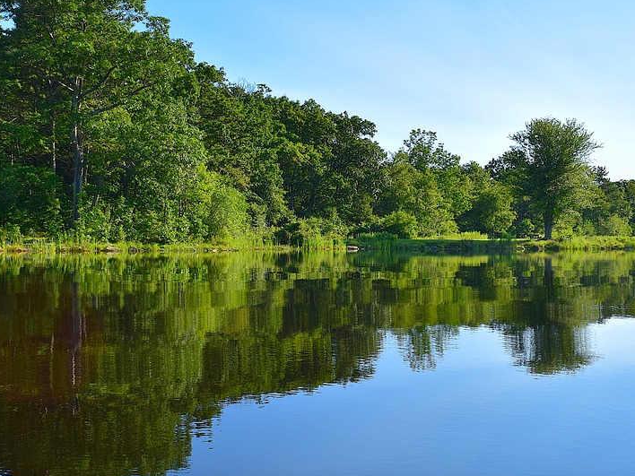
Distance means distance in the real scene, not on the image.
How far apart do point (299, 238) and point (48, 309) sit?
4496cm

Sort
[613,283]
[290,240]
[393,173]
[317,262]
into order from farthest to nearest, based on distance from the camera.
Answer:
[393,173] > [290,240] > [317,262] > [613,283]

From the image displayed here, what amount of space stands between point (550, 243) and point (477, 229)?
1592 centimetres

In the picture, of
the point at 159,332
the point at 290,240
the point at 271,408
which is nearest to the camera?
the point at 271,408

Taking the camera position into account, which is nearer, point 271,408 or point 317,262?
point 271,408

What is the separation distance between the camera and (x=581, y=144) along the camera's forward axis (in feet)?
211

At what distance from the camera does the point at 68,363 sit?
7571mm

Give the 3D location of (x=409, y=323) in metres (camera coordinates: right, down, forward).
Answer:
(1.45, 1.34, 11.51)

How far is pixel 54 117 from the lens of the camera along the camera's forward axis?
38.4 m

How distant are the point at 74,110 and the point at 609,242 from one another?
46100 mm

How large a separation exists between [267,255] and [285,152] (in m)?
22.8

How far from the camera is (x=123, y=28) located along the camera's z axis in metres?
39.3

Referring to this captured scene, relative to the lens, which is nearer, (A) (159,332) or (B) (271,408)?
(B) (271,408)

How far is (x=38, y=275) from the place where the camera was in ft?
65.4

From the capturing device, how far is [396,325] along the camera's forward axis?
11.2 m

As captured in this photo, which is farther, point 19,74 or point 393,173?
point 393,173

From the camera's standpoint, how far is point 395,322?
38.0 ft

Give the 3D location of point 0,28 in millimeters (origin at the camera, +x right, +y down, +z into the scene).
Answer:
(-18136, -12003, 40505)

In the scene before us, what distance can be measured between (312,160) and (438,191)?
13218mm

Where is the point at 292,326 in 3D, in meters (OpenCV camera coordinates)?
(-0.37, 1.31, 10.72)

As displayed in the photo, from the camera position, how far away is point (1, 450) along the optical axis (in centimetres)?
474

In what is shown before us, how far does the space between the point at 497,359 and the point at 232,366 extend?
123 inches

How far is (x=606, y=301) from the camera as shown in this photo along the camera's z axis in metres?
15.7
